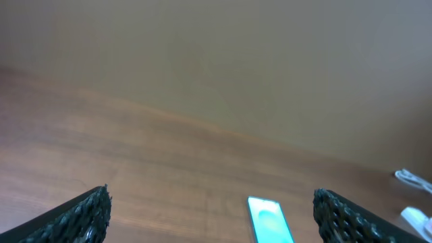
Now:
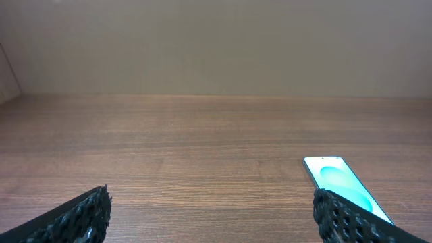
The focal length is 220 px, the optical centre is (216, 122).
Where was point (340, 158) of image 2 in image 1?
[277, 204]
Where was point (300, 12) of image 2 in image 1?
[274, 67]
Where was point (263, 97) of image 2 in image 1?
[225, 130]
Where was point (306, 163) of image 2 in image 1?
[248, 203]
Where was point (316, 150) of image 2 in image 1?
[259, 192]
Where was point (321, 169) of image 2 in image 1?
[260, 212]
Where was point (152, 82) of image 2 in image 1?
[123, 86]
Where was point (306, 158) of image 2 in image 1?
[250, 198]
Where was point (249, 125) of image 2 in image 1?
[206, 154]
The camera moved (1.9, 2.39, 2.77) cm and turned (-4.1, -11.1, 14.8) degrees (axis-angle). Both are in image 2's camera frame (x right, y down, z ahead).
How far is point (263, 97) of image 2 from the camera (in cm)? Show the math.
Same point in image 1: (225, 130)
Lens distortion: small
Corrected for the turn = (225, 130) rotated by (4.1, 11.1, -14.8) degrees = (268, 106)
Shift in y = 106 - 97 = 9 px, too small to triangulate
Estimated depth ≈ 62.6 cm
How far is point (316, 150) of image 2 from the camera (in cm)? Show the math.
Same point in image 1: (259, 192)
Lens distortion: small
Corrected for the turn = (259, 192) rotated by (4.1, 11.1, -14.8) degrees = (320, 160)
Shift in y = 160 - 150 = 10 px
Pixels from centre = 160 - 122 = 38 px
Depth = (focal length * move down - pixels from centre * move ahead) / shift = (220 * 2.39 - 38 * 2.77) / 10 = (525.8 - 105.26) / 10 = 420.54 / 10 = 42.1 cm
